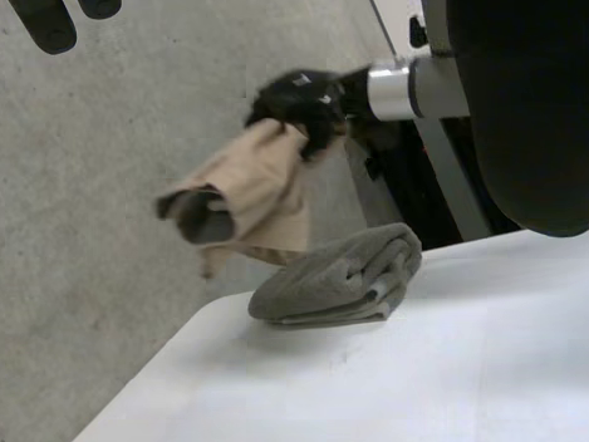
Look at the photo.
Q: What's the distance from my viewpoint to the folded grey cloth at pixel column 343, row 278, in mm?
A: 604 millimetres
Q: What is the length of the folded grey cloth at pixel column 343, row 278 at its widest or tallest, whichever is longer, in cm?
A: 24.0 centimetres
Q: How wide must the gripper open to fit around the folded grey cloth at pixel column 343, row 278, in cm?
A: 11.5 centimetres
